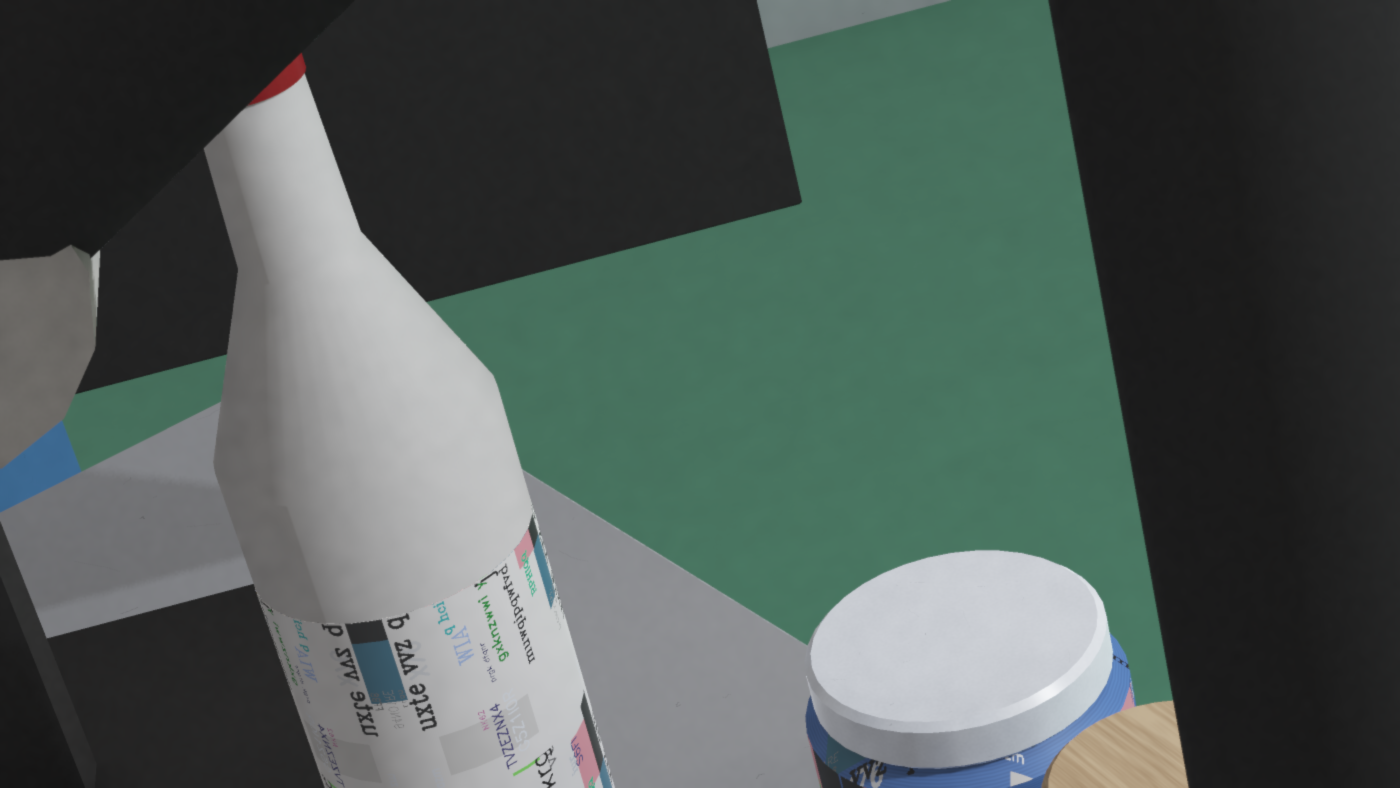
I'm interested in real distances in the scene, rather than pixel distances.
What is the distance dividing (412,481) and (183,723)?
28.7 centimetres

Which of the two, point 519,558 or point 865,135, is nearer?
point 519,558

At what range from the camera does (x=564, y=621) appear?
79.8 centimetres

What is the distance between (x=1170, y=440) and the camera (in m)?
0.439

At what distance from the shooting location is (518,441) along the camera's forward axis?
2703mm

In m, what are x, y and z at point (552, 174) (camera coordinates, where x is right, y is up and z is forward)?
(-0.045, 0.067, 0.905)

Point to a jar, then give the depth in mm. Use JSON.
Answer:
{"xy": [960, 674], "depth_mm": 758}

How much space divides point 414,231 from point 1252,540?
1.651ft

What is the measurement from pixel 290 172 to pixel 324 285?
0.030m

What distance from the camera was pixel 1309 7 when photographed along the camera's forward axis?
396mm

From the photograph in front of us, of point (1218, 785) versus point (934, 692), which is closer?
point (1218, 785)

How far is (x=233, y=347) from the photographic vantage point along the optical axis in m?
0.743

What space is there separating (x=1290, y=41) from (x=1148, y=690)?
1.812 m

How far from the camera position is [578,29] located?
885mm

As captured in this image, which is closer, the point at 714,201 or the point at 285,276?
the point at 285,276

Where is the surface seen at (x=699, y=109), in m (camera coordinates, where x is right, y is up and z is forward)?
(0.000, 0.087, 0.902)

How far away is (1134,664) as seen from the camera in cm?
220.4

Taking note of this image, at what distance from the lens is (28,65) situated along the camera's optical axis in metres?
0.481
